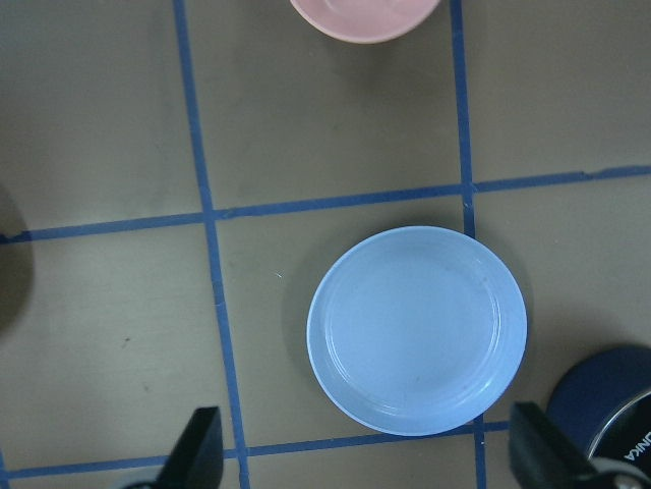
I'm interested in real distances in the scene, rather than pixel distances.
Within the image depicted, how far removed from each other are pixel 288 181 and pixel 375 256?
0.342 feet

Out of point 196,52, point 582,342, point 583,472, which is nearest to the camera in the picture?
point 583,472

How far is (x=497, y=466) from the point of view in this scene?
1.561 feet

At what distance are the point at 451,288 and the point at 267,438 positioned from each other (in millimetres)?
234

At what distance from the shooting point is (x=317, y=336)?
44.2 cm

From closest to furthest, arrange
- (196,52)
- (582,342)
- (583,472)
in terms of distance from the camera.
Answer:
1. (583,472)
2. (196,52)
3. (582,342)

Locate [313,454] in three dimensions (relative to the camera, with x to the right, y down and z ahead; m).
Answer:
(-0.014, 0.211, 0.474)

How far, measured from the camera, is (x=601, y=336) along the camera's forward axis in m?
0.453

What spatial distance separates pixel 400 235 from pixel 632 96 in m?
0.241

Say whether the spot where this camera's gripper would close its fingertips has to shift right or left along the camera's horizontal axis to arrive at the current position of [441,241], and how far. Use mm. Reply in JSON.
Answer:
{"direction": "right", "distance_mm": 90}

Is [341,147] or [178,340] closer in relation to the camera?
[341,147]

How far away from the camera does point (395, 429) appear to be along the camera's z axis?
44.9 centimetres

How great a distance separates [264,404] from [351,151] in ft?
0.848

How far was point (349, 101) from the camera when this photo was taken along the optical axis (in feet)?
1.375

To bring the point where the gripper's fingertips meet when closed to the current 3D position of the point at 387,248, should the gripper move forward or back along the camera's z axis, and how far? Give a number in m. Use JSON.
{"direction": "forward", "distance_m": 0.266}

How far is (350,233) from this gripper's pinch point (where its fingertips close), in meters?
0.287

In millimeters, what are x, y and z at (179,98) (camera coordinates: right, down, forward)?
(-131, -129, 419)

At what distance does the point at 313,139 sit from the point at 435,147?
0.360 ft

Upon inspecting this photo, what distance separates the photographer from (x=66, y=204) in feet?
1.422

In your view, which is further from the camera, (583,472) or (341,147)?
(341,147)

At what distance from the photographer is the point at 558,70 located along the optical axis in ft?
1.360

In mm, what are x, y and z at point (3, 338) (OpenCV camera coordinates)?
(-313, 91, 454)

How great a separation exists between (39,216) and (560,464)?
1.516 ft

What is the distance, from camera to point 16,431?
1.541 feet

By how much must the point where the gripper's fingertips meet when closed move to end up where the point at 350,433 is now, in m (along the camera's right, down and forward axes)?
(0.011, 0.130, 0.311)

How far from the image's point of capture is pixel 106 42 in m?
0.412

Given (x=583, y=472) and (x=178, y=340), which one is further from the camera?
(x=178, y=340)
